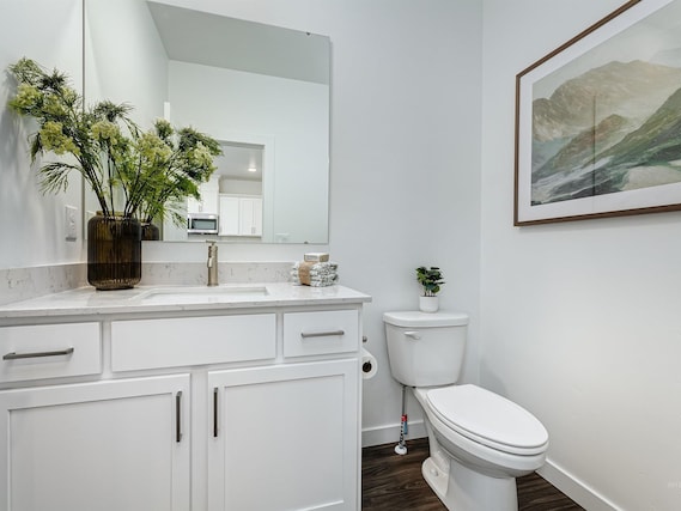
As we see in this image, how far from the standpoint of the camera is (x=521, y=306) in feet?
5.75

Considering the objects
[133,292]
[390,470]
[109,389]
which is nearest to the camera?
[109,389]

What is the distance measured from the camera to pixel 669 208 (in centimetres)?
111

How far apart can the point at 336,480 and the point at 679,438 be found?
113 centimetres

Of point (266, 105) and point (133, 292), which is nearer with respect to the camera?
point (133, 292)

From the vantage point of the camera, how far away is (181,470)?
42.4 inches

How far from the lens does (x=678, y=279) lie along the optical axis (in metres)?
1.12

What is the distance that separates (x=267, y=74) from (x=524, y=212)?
143 centimetres

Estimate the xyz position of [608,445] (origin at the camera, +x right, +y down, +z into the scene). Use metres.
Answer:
(1.03, 0.73, 1.32)

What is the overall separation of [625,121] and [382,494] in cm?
176

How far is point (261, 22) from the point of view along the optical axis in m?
1.69

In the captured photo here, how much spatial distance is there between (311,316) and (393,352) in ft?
2.40

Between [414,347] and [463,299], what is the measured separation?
1.73ft

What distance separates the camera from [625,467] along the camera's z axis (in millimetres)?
1262

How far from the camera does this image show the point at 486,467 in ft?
3.84

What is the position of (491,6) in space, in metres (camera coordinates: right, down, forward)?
(0.85, -1.41, 1.96)

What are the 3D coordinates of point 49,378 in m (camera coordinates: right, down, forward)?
(-0.80, 0.34, 0.96)

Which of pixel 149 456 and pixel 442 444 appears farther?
pixel 442 444

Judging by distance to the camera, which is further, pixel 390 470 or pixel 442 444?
pixel 390 470

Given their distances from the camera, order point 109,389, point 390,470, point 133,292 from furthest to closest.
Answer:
point 390,470, point 133,292, point 109,389

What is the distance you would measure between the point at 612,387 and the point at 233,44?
2.17 metres

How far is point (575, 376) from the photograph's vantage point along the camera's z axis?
1461mm

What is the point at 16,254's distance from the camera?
1.07 m
